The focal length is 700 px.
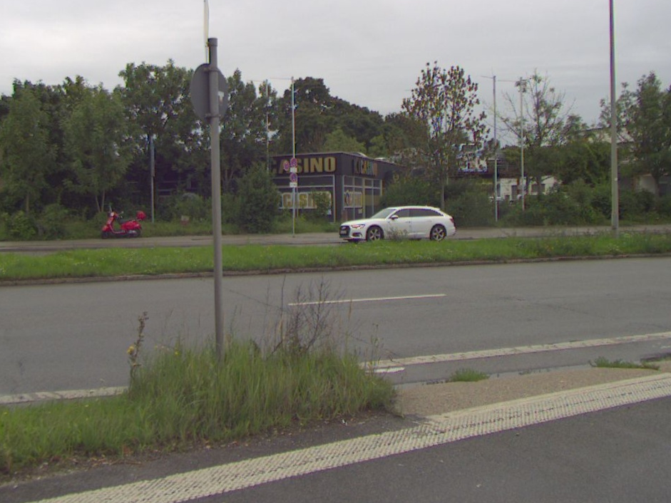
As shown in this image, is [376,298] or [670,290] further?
[670,290]

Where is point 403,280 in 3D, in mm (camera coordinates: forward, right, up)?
(13179, 1167, -494)

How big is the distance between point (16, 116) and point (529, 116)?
95.2ft

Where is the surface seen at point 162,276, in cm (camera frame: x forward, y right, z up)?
(1329, -334, -48)

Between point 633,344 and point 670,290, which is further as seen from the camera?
point 670,290

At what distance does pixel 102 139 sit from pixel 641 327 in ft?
86.4

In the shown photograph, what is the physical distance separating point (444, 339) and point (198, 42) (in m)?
4.77

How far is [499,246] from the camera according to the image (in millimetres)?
18443

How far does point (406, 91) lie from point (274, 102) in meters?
7.92

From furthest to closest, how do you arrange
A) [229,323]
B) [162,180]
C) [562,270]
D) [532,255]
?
[162,180]
[532,255]
[562,270]
[229,323]

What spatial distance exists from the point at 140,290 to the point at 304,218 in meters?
25.3

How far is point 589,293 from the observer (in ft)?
39.5

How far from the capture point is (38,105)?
29.1 meters

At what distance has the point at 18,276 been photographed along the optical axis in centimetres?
1251

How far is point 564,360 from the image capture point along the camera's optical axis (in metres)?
7.37

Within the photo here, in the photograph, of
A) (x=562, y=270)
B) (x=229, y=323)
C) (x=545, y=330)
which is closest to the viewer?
(x=229, y=323)

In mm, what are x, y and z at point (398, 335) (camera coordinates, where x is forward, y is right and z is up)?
(8454, 683, -925)

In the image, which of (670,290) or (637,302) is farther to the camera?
(670,290)

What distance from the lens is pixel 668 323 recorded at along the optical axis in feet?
31.6

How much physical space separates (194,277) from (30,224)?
19676 millimetres

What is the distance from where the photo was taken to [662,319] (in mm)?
9961

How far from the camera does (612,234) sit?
2077 centimetres

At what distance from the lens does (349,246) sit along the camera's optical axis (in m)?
16.8
